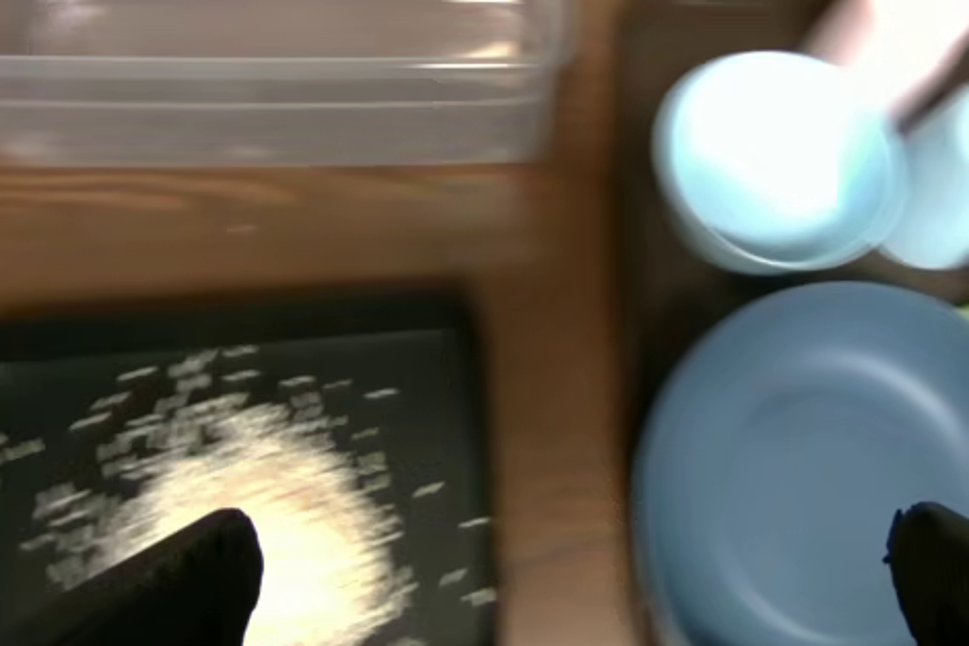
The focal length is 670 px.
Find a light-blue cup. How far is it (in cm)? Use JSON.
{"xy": [782, 172], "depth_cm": 36.5}
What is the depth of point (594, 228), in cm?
36.6
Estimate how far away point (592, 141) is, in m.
0.383
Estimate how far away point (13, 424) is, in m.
0.316
